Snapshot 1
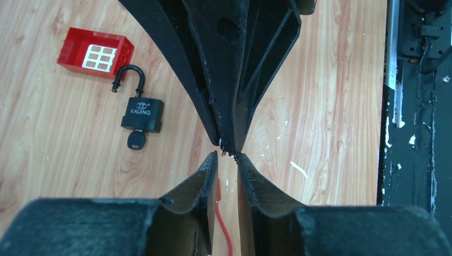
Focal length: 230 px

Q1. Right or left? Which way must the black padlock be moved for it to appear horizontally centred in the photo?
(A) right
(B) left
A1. A

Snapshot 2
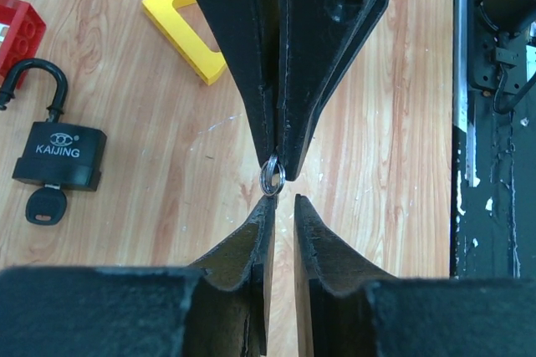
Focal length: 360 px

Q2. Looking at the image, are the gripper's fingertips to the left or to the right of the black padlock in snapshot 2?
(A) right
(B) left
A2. A

